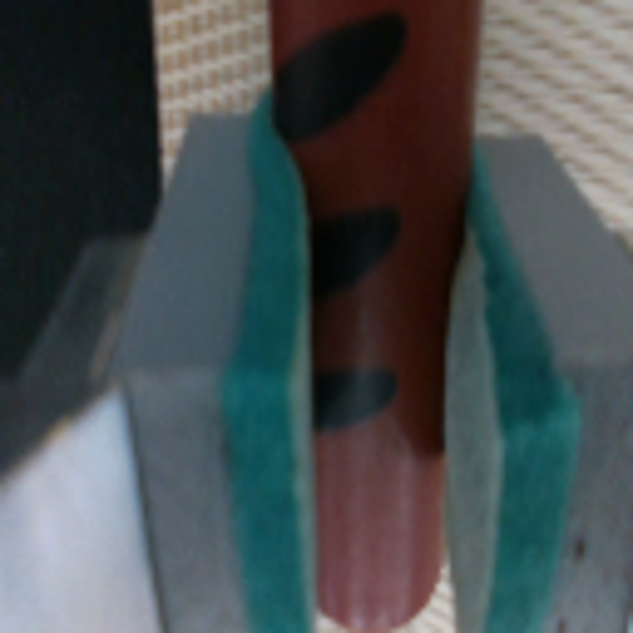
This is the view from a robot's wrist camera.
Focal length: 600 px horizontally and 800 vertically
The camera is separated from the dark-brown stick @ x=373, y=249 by 66 mm.
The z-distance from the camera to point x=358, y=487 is 77 mm.
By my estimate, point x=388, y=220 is 65 mm from the camera.
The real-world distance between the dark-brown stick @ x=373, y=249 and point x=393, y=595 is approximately 40 mm.
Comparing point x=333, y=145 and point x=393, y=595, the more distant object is point x=393, y=595.
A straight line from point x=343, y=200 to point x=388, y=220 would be 5 mm long.
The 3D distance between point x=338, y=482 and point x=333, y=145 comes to 33 mm.
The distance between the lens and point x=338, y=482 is 78 mm.
